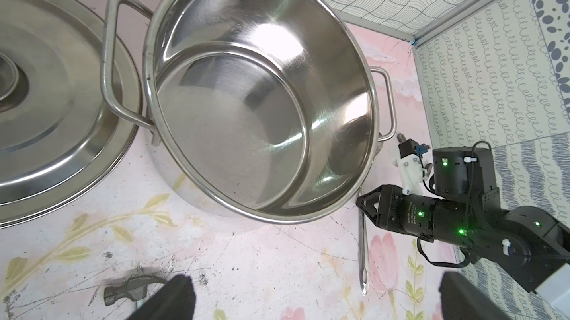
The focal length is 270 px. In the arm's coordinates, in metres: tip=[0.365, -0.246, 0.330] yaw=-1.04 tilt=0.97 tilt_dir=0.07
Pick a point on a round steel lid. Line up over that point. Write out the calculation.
Round steel lid: at (33, 138)
Where the gripper would land: (183, 258)
Gap right in the image ≈ -0.164 m
Gap up in the image ≈ 0.111 m
Image right, in the arm's axes = (cos(yaw), sin(yaw)) = (cos(-1.04), sin(-1.04)) = (0.506, -0.862)
Image up, in the arm's axes = (-sin(yaw), cos(yaw)) = (0.862, 0.506)
Move = gap right × image right + gap up × image up = -0.164 × (0.506, -0.862) + 0.111 × (0.862, 0.506) = (0.013, 0.198) m
Target = tip + move = (0.365, -0.246) + (0.013, 0.198) = (0.378, -0.048) m
Length of the move = √(0.013² + 0.198²) = 0.198 m
Lined up before moving (within 0.02 m)? 0.198 ≥ 0.02, so no
